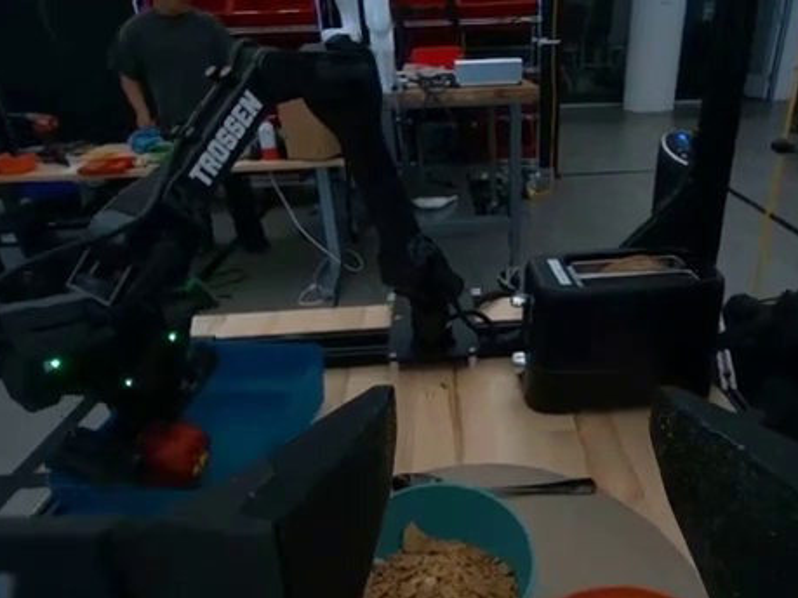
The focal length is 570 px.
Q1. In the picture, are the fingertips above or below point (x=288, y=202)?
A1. below

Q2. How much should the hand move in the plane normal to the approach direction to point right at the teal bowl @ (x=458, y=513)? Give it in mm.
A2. left 33 mm, then down 265 mm

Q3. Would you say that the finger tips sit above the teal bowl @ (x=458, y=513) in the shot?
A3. yes

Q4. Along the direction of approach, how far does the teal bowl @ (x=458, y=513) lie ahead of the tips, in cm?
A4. around 29.7 cm

